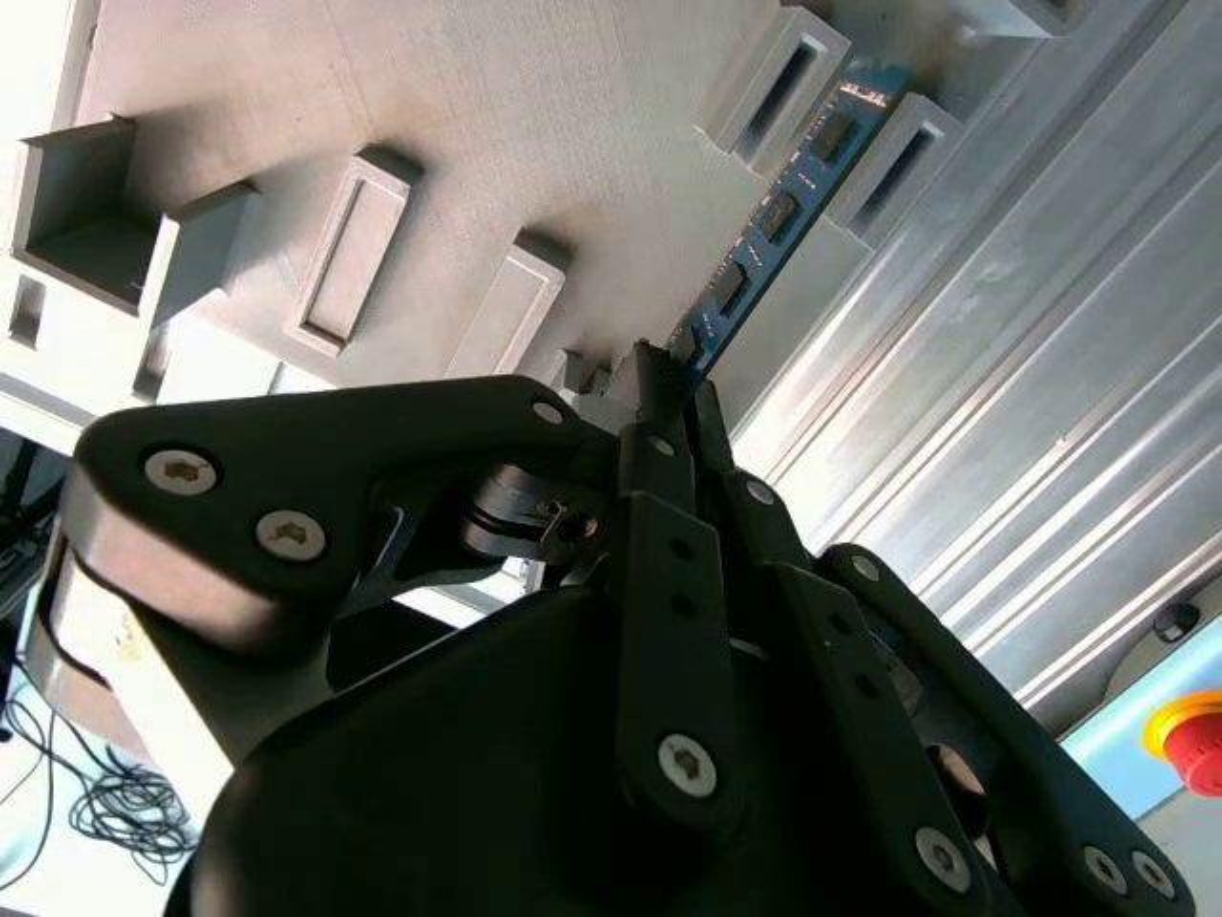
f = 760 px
Looking at this image, is the grey fixture block @ (375, 186) too wide for a gripper whose fingers open to 30 mm?
No.
Please state how far the narrow grey slotted block @ (527, 281) has to travel left/right, up/down and forward/back, in directions relative to the camera, to get to the grey fixture block @ (375, 186). Use millimetres.
Left 40 mm, up 23 mm and back 13 mm.
